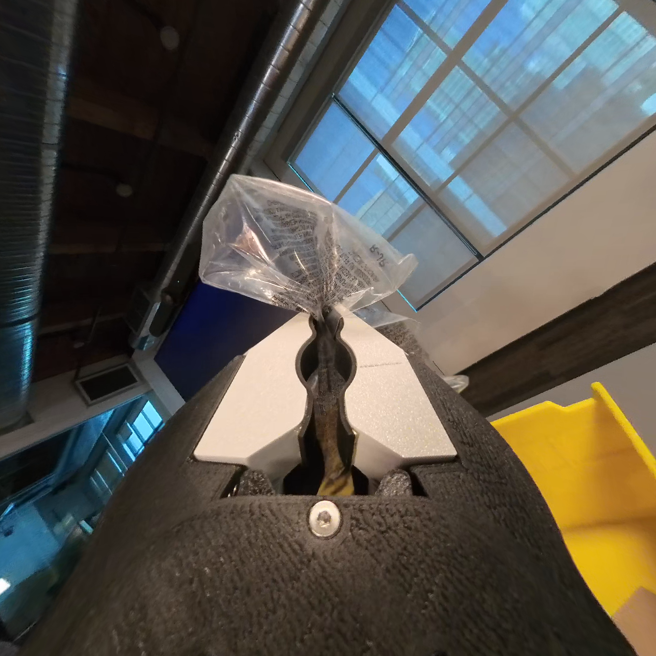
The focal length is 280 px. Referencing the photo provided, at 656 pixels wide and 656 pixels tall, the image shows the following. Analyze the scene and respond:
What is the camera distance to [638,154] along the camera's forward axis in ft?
5.768

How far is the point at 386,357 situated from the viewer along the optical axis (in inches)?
3.76

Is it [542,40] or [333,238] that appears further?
[542,40]

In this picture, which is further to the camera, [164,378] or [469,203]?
[164,378]

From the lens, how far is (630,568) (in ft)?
0.615

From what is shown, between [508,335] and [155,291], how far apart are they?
144.22 inches

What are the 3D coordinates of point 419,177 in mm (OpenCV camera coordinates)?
(805, -1334, 2434)

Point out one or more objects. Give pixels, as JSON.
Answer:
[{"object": "clear plastic bag", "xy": [305, 255]}]

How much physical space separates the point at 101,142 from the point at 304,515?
3.212 m

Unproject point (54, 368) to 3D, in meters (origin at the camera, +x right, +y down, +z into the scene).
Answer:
(-3.765, 0.553, 3.788)

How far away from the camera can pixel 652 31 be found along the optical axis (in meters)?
1.664

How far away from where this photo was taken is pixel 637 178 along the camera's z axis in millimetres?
1781

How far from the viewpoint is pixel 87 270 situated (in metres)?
3.048

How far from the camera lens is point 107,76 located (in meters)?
1.916

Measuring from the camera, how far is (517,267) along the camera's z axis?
86.50 inches

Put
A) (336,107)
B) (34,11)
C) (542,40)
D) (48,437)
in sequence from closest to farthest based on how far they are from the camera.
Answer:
(34,11)
(542,40)
(336,107)
(48,437)

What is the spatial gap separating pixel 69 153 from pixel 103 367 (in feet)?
10.678

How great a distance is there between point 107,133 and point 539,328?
3793 mm
